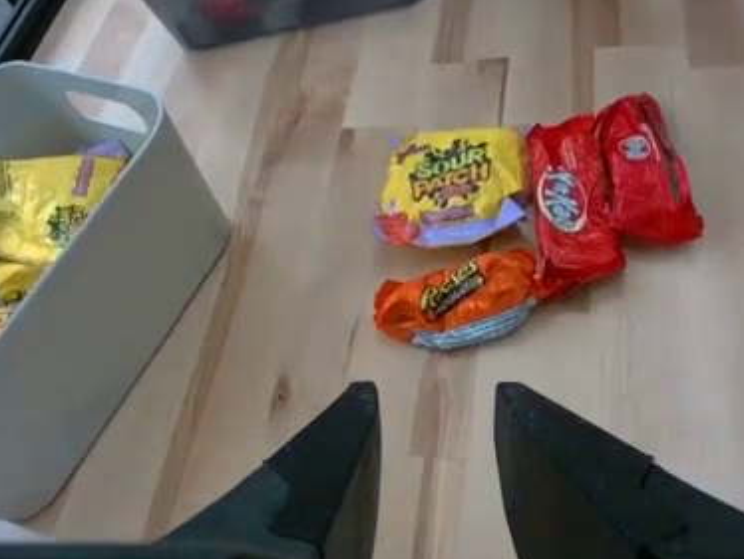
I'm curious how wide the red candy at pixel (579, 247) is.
0.032 m or so.

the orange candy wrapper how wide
I'd put it at 0.032 m.

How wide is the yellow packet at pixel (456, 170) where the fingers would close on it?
Just about 0.066 m.

